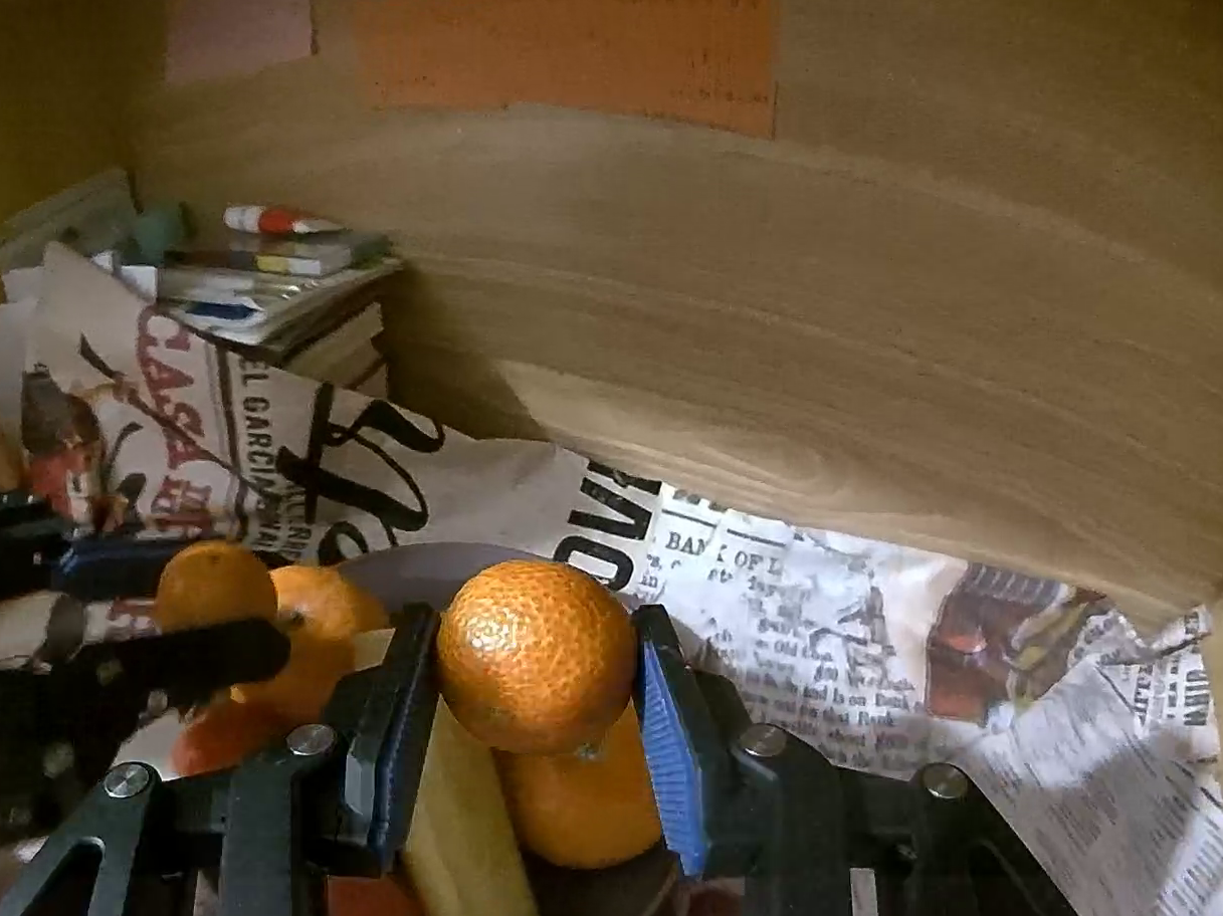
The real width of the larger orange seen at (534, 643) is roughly 0.033 meters.
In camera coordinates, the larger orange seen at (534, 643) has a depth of 0.097 meters.
